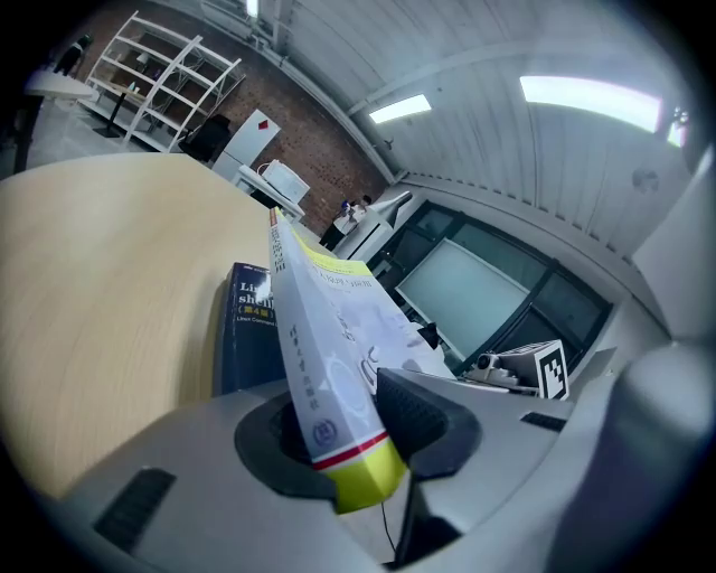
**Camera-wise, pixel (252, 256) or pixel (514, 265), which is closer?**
Pixel (252, 256).

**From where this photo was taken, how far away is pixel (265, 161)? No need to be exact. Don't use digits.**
Two hundred fifty-two centimetres.

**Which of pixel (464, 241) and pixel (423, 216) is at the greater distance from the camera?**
Pixel (423, 216).

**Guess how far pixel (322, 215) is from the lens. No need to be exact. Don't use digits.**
Three hundred sixty centimetres.

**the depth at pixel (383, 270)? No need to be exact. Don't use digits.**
Three hundred thirty-six centimetres.

